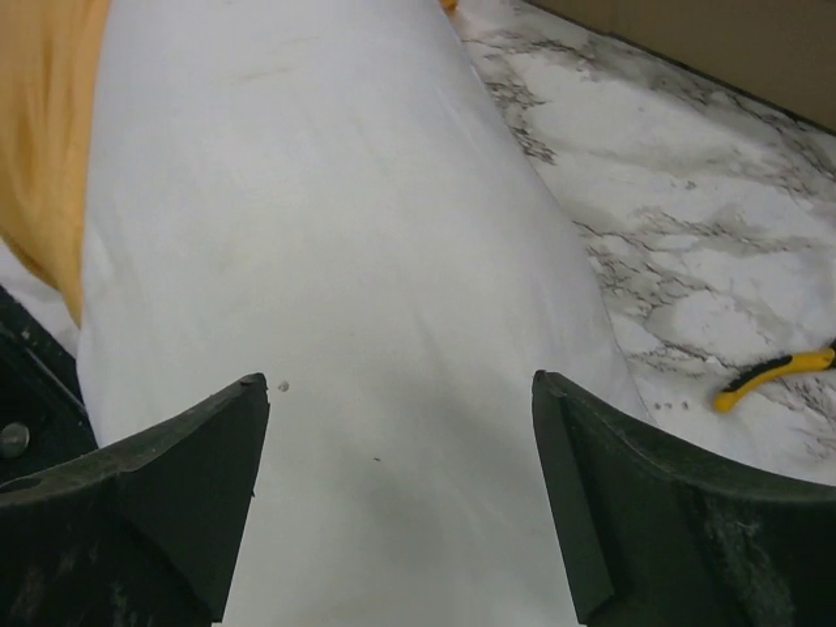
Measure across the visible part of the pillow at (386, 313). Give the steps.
Real size ≈ 25.2 cm
Endpoints: (84, 313), (606, 313)
Size in the image = 606 - 84 = 522 px
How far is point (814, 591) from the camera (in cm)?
4.8
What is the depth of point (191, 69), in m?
0.246
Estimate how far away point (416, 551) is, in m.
0.194
